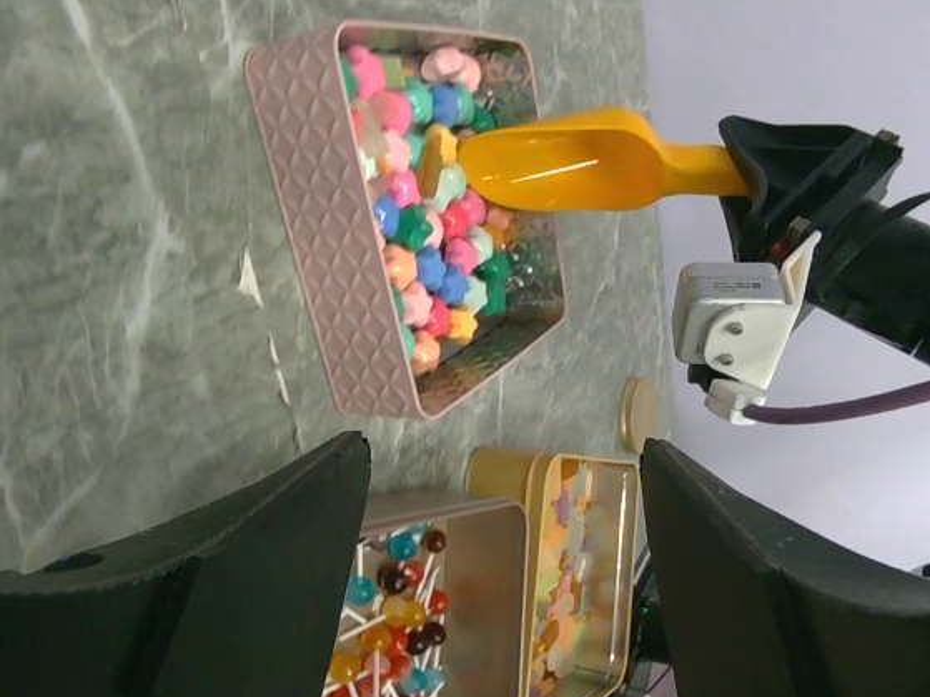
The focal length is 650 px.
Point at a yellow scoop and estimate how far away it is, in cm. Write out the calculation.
Location: (601, 160)
Endpoints: (466, 178), (713, 146)
Size in pixels = sqrt((713 - 466)^2 + (178 - 146)^2) = 249 px
Real size: about 14.3 cm
Depth = focal length * real size / size in pixels = 650 * 14.3 / 249 = 37.3 cm
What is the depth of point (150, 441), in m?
0.234
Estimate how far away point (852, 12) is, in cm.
66.9
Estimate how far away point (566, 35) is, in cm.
54.1
